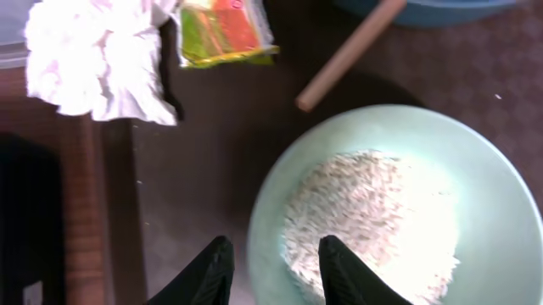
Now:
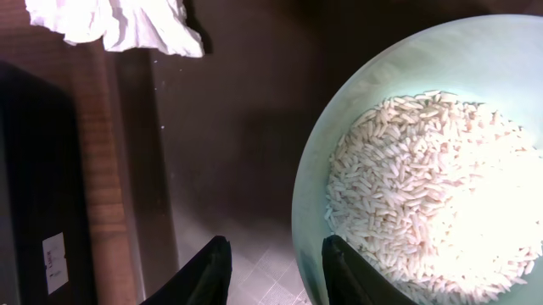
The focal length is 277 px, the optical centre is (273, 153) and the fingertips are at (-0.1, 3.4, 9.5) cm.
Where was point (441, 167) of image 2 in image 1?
[370, 211]
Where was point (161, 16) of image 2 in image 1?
[142, 93]
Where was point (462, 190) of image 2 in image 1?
[386, 229]
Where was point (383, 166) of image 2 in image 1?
[326, 210]
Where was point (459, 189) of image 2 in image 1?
[384, 228]
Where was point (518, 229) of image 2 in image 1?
[431, 259]
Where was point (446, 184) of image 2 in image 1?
[374, 224]
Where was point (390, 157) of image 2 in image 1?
[331, 203]
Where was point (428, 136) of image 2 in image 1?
[360, 186]
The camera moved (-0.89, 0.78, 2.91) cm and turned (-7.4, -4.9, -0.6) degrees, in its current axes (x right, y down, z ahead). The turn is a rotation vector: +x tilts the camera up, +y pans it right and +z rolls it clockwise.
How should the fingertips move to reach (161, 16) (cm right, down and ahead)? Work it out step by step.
Same point in image 1: (142, 93)
Lens distortion: small
With the camera's turn undone = (142, 93) rotated by (7.4, 4.9, 0.6) degrees = (167, 56)
Shift in y = 56 - 16 = 40 px
Pixels from centre = 56 - 153 = -97 px
Depth = (focal length * move down - pixels from centre * move ahead) / shift = (277 * 0.78 - (-97) * 2.91) / 40 = (216.06 - (-282.27)) / 40 = 498.33 / 40 = 12.5 cm
Right of the camera = (x - centre x) * depth / focal length = (161 - 273) * 12.5 / 277 = -5.1 cm
Down from the camera = (y - centre y) * depth / focal length = (16 - 153) * 12.5 / 277 = -6.2 cm
Offset = (right, down, depth) - fingertips = (-5.1, -6.2, 12.5) - (-0.1, 3.4, 9.5) = (-5.0, -9.6, 3.0) cm
Between the fingers? no
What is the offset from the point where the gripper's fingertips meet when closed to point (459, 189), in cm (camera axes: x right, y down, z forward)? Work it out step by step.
Same point in image 1: (384, 228)
Lens distortion: small
With the camera's turn undone = (384, 228) rotated by (7.4, 4.9, 0.6) degrees = (408, 194)
Shift in x = 408 - 459 = -51 px
Pixels from centre = 408 - 273 = 135 px
Depth = (focal length * move right - pixels from centre * move ahead) / shift = (277 * (-0.89) - 135 * 2.91) / (-51) = (-246.53 - 392.85) / (-51) = -639.38 / (-51) = 12.5 cm
Right of the camera = (x - centre x) * depth / focal length = (459 - 273) * 12.5 / 277 = 8.4 cm
Down from the camera = (y - centre y) * depth / focal length = (189 - 153) * 12.5 / 277 = 1.6 cm
Offset = (right, down, depth) - fingertips = (8.4, 1.6, 12.5) - (-0.1, 3.4, 9.5) = (8.5, -1.8, 3.0) cm
Between the fingers? no
